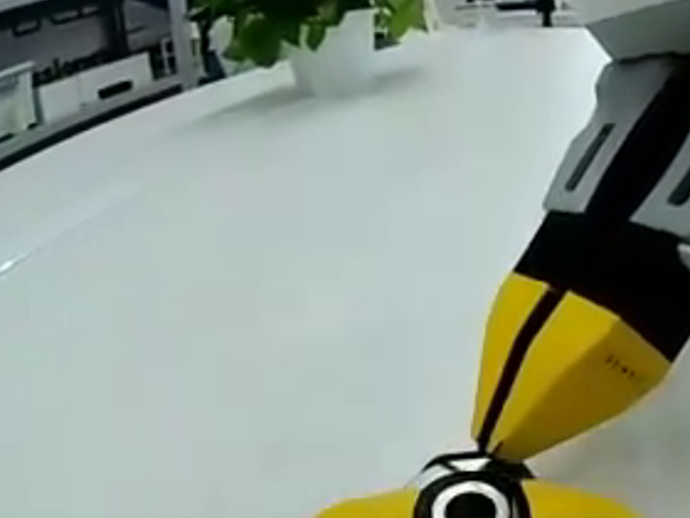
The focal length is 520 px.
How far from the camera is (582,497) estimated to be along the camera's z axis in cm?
9.1

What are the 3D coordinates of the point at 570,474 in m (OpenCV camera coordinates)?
(0.066, 0.068, 0.140)

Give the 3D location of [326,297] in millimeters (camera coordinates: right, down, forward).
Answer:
(-10, 19, 262)

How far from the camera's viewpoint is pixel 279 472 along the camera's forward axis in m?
0.17

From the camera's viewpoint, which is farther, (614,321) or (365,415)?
(365,415)

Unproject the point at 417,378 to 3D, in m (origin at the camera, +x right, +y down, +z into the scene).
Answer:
(0.027, 0.046, 0.196)

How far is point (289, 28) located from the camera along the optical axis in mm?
722

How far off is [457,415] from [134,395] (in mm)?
142

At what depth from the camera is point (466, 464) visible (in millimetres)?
133

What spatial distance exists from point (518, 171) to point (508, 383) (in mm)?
280

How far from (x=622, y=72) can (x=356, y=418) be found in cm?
15.2

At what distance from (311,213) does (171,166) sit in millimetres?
279

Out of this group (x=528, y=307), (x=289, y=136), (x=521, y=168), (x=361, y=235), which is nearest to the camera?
(x=528, y=307)

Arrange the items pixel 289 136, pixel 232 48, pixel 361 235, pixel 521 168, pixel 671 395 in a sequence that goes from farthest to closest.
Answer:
pixel 232 48
pixel 289 136
pixel 521 168
pixel 361 235
pixel 671 395

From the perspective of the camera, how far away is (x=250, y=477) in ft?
0.55

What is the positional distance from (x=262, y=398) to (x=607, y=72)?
17.7 cm

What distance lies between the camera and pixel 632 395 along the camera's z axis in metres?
0.11

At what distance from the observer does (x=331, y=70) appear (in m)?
0.77

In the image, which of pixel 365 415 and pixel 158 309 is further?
pixel 158 309

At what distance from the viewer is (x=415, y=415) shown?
0.587 feet

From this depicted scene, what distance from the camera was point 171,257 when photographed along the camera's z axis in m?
0.34

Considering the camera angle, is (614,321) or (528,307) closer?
(614,321)

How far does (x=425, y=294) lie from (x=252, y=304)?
0.292ft
